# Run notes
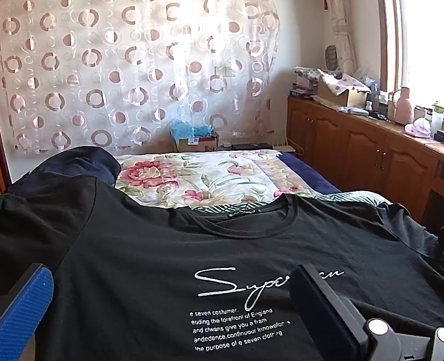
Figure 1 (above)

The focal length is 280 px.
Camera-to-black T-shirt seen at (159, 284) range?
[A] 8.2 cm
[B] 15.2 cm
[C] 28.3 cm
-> [C] 28.3 cm
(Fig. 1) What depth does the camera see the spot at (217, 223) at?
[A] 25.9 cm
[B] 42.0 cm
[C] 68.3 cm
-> [B] 42.0 cm
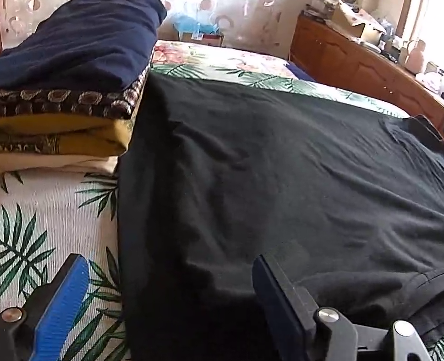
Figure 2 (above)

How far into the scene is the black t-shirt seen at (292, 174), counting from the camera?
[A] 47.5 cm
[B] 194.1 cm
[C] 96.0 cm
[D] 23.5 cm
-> [D] 23.5 cm
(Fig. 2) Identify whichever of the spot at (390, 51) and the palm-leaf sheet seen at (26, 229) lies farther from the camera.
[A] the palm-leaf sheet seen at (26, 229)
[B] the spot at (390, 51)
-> [B] the spot at (390, 51)
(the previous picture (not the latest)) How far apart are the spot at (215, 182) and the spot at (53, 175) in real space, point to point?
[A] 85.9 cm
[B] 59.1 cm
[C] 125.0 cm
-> [A] 85.9 cm
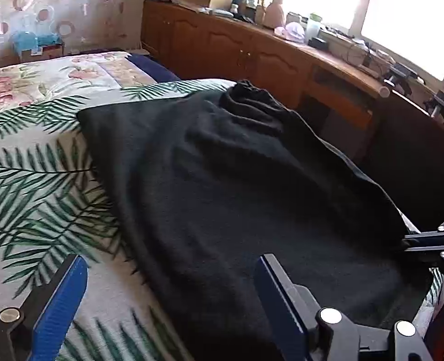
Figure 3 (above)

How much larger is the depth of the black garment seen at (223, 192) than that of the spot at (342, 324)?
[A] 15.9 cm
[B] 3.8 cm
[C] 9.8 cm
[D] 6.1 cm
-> [A] 15.9 cm
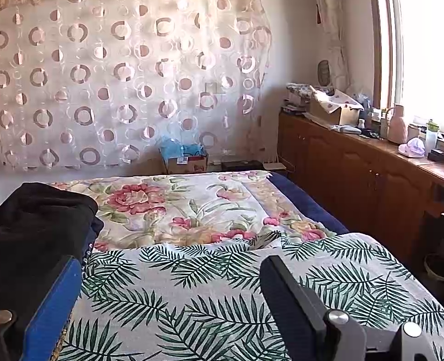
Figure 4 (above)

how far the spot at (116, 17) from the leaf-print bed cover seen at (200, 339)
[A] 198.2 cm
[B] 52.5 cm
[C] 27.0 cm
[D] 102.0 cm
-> [A] 198.2 cm
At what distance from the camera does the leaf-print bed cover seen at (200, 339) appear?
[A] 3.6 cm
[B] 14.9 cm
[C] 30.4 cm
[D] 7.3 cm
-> [C] 30.4 cm
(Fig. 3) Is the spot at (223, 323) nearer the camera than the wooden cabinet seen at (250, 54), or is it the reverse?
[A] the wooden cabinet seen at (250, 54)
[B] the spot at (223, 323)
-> [B] the spot at (223, 323)
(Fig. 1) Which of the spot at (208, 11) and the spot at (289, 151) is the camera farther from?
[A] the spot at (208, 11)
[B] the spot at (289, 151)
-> [B] the spot at (289, 151)
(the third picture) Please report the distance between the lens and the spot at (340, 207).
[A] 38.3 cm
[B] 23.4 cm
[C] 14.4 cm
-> [B] 23.4 cm
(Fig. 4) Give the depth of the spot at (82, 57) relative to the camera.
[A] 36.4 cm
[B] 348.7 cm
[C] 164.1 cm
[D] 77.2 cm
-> [C] 164.1 cm
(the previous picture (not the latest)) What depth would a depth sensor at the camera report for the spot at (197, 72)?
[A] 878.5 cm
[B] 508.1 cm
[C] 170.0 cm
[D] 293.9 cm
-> [C] 170.0 cm
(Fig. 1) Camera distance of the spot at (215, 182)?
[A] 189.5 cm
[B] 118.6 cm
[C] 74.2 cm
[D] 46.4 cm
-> [B] 118.6 cm
